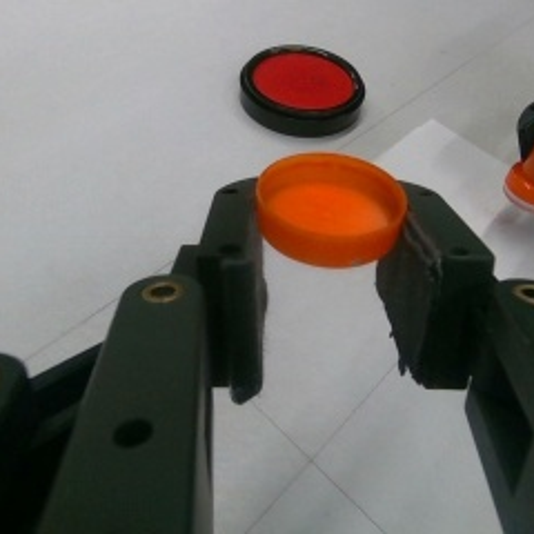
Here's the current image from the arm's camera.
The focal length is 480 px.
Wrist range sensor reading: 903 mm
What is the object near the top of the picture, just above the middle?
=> It is a round, flat disc with a red face and a black rim.
depth from camera for the round orange cap at (330, 212)
Give it in mm. Leave out the unit.
=> 107
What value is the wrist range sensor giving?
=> The wrist range sensor reads 903 mm.
Tell me the width of the round orange cap at (330, 212) in the real world. Give it in mm. Leave out the unit.
=> 32
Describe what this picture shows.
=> A dark gripper holds a shallow round orange cap between its two fingers above a pale surface, with a red and black disc farther back and a partly visible black and orange item at the right edge.
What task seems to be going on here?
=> Picking up or moving a small cap
